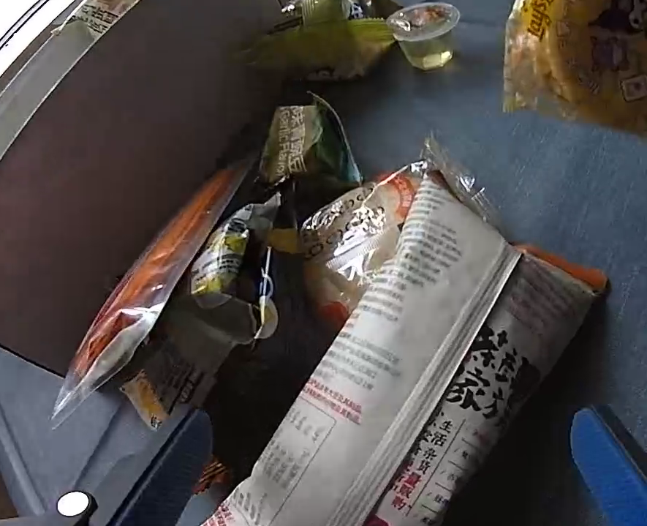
[request] How far back from the lens is the white snack pack near (403, 416)?
[reply] 0.117 m
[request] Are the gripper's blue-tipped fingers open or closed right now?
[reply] The gripper is open, with its two fingers spread wide apart.
[request] Range to the point at (557, 411)?
[reply] 0.141 m
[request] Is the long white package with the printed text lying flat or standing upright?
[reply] Lying flat
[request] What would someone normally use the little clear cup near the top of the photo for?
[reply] It is normally used to hold a single small serving of food, such as jelly.
[request] Measure the straight-line distance from the point at (500, 283) to the white snack pack near (403, 416).
[reply] 0.051 m
